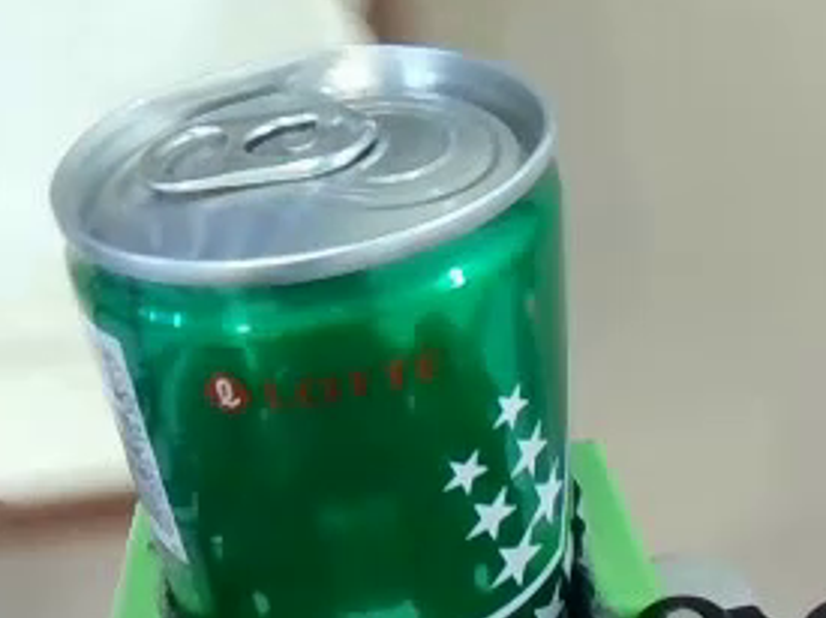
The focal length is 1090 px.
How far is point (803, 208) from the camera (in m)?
0.483
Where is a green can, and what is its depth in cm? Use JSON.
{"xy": [322, 241], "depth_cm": 10.2}
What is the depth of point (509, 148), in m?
0.115
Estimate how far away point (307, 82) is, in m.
0.133
